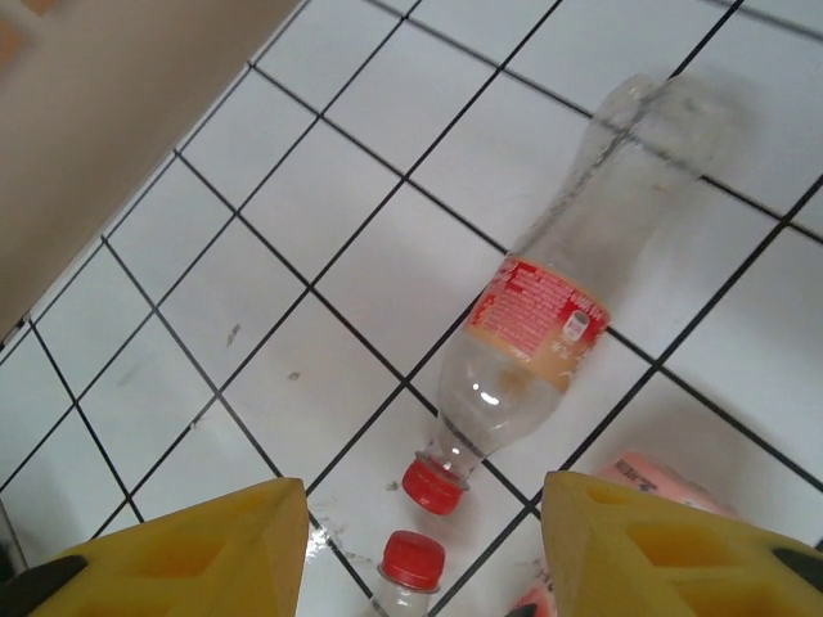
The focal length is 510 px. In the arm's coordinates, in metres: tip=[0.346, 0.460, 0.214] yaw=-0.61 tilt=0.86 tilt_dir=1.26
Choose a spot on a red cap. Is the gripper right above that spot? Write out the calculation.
Red cap: at (413, 555)
Spot straight below the gripper: (542, 497)
Offset right in the image ≈ -0.059 m
Offset up in the image ≈ -0.026 m
Image right, in the arm's axes = (cos(yaw), sin(yaw)) = (cos(-0.61), sin(-0.61)) = (0.820, -0.573)
Image up, in the arm's axes = (-sin(yaw), cos(yaw)) = (0.573, 0.820)
Move = offset right × image right + offset up × image up = -0.059 × (0.820, -0.573) + (-0.026) × (0.573, 0.820) = (-0.063, 0.012) m
Goal = tip + move = (0.346, 0.460) + (-0.063, 0.012) = (0.283, 0.472) m
Distance to move = √((-0.063)² + 0.012²) = 0.064 m
Lined up (within 0.02 m)? 0.064 ≥ 0.02, so no
